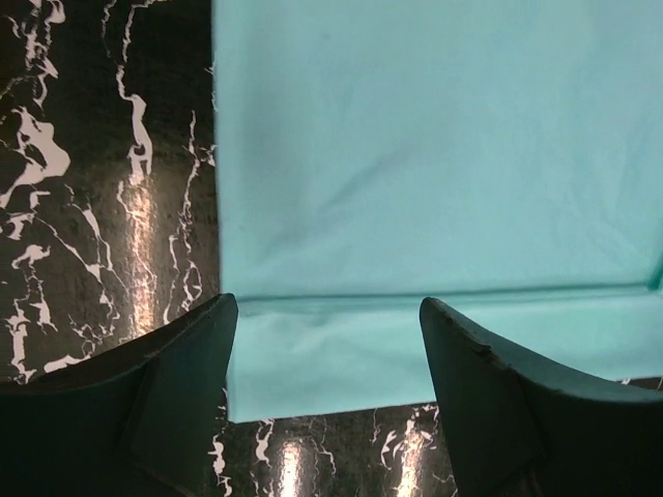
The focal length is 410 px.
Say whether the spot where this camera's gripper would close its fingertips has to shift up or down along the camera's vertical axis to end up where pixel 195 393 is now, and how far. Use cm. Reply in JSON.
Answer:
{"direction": "down", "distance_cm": 1.7}

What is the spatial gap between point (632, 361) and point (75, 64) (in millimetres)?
504

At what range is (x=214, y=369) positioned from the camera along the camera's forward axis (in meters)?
0.121

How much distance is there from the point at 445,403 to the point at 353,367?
0.202 m

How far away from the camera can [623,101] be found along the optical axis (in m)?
0.309

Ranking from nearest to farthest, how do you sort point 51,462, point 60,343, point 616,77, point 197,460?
point 51,462 < point 197,460 < point 60,343 < point 616,77

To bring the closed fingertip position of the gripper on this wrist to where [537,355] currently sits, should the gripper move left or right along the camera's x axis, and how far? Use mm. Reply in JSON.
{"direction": "right", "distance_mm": 48}

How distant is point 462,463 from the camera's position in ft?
0.338

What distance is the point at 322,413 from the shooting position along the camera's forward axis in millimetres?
319

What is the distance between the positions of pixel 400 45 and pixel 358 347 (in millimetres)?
215

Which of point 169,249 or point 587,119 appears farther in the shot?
point 587,119

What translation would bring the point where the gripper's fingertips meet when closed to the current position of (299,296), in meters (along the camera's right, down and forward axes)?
(-0.022, 0.012, 0.140)

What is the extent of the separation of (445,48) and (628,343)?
318 millimetres

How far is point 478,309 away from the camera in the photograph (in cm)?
32.5

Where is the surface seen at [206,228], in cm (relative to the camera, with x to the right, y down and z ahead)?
(-8.2, -1.6, 26.2)

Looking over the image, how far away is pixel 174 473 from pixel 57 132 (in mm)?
220

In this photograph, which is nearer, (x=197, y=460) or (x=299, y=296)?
(x=197, y=460)

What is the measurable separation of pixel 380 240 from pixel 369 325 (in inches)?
2.61

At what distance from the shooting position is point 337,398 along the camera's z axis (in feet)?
1.042

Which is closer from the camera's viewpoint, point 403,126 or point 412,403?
point 403,126

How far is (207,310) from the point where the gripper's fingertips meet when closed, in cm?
4.6

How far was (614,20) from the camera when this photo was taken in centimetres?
29.0

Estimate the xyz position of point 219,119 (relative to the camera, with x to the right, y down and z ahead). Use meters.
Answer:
(-0.070, -0.082, 0.248)

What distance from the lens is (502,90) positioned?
0.934 ft

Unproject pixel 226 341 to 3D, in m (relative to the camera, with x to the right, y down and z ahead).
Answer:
(-0.036, 0.030, 0.135)

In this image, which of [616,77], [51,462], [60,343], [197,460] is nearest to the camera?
[51,462]

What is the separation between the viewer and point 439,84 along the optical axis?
273 millimetres
